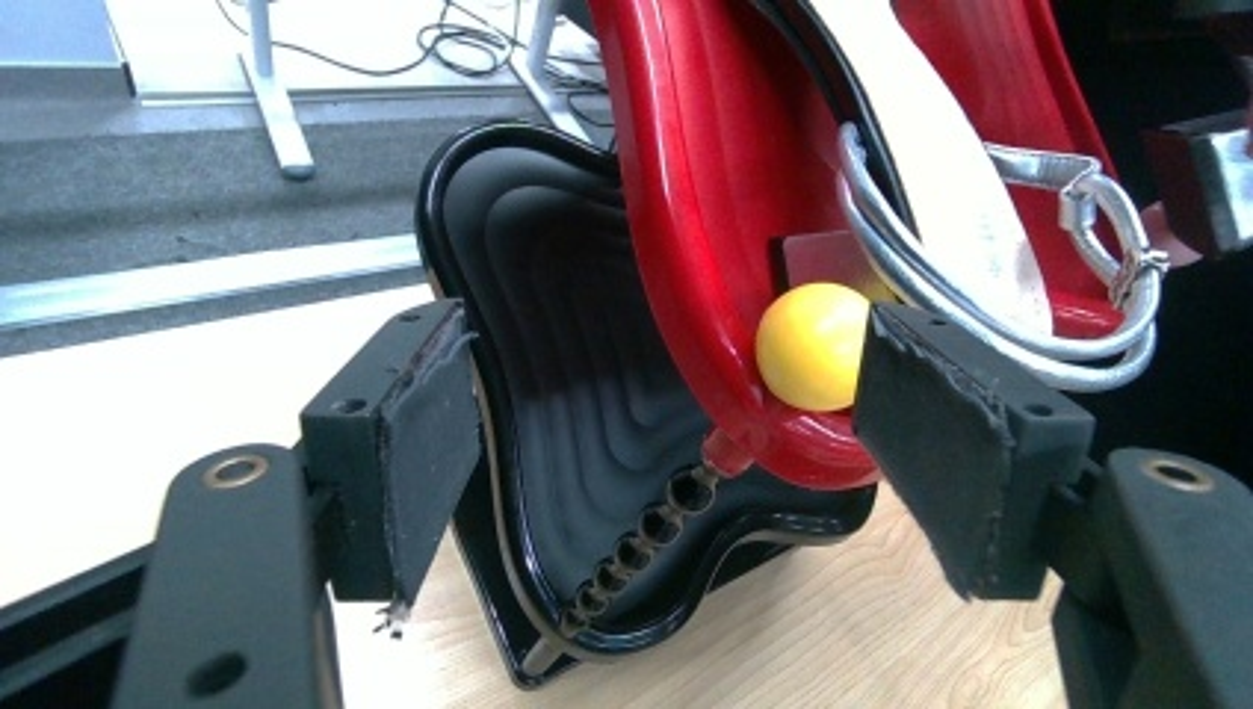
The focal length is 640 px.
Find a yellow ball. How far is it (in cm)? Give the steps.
Pixel: (811, 332)
Edge pixels: (812, 285), (812, 409)
Size in pixels = 409 - 285 = 124 px
Real size ≈ 3.0 cm
Depth = focal length · real size / size in pixels = 640 · 3.0 / 124 = 15.5 cm
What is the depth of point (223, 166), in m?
1.37
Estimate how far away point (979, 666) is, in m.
0.52
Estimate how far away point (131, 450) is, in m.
0.40
